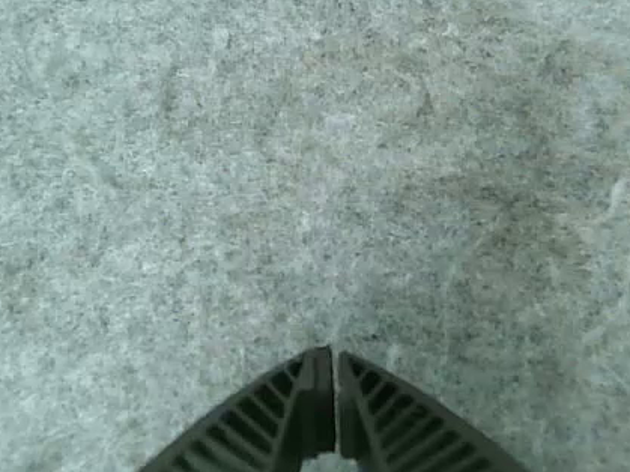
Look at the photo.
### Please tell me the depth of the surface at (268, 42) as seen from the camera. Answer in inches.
roughly 7.1in

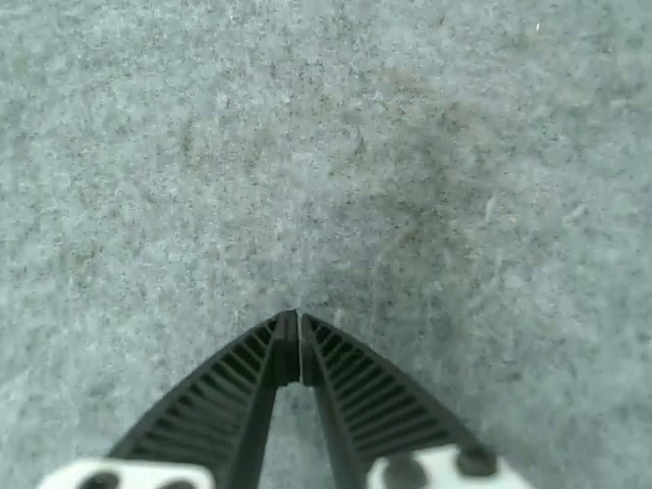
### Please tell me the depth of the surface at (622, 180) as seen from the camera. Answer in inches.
roughly 6.8in

